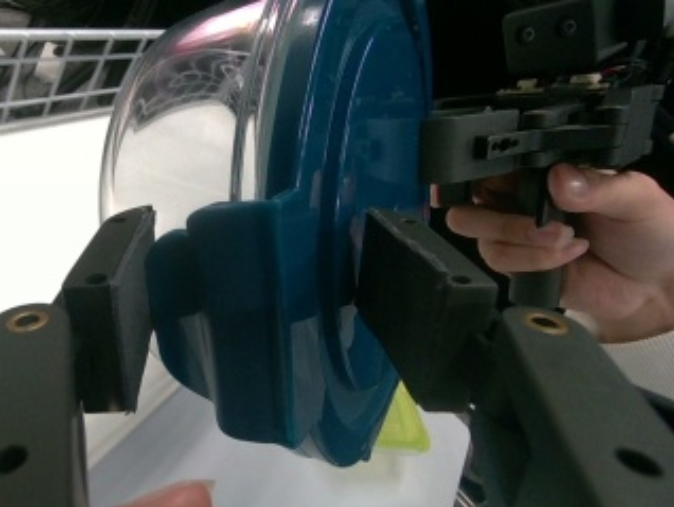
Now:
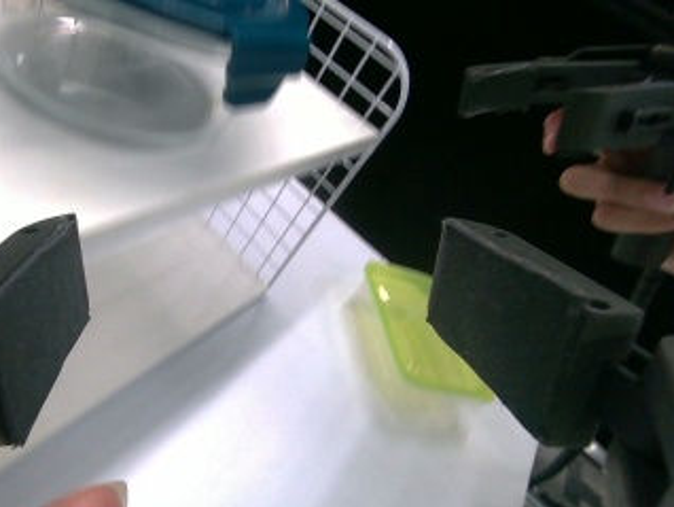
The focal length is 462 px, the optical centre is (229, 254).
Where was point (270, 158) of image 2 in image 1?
hidden
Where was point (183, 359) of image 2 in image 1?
[149, 423]
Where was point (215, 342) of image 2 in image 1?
[180, 400]
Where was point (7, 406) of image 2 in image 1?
on the gripper
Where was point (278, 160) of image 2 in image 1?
hidden
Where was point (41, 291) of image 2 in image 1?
on the gripper
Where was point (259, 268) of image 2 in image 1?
hidden
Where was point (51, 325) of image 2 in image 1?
on the gripper
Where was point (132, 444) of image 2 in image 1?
out of view
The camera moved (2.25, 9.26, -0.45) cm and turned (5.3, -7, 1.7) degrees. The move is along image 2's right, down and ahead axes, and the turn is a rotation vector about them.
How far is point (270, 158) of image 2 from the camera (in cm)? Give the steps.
In image 1: hidden, so can't triangulate
Depth by eye ≈ 25.1 cm
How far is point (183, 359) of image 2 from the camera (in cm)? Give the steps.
In image 1: (149, 423)
Lens distortion: small
Corrected for the turn = (149, 423) rotated by (-5.3, 7, -1.7) degrees = (210, 472)
Disparity in y = 472 - 359 = 113 px
Pixels from centre = 472 - 254 = 218 px
Depth = (focal length · move down - pixels from centre · move ahead) / disparity = (462 · 9.26 - 218 · (-0.45)) / 113 = (4278.12 - (-98.1)) / 113 = 4376.22 / 113 = 38.7 cm
